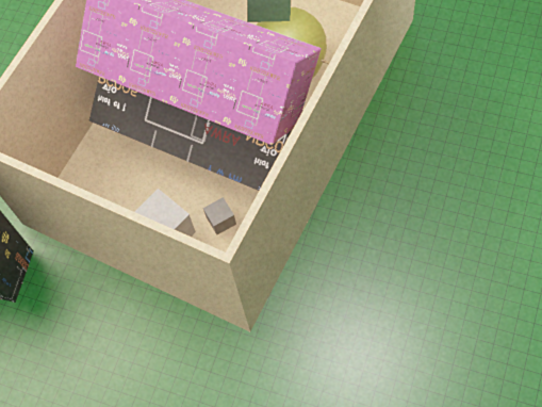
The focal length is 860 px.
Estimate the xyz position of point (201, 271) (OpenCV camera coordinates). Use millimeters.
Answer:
(-56, 55, 694)

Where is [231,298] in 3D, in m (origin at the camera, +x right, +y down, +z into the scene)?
(-0.033, 0.080, 0.724)

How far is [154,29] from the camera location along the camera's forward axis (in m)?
0.72

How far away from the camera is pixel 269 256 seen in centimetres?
75.0

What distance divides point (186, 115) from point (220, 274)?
189 mm

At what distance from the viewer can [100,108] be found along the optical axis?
830 mm

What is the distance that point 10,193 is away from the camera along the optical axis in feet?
2.53

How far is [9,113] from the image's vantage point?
751 mm

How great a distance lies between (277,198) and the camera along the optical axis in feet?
2.29

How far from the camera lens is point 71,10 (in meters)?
0.78

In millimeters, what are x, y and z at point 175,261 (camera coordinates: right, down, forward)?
(-79, 48, 707)

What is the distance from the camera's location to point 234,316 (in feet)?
2.53

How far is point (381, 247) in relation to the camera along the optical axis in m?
0.82
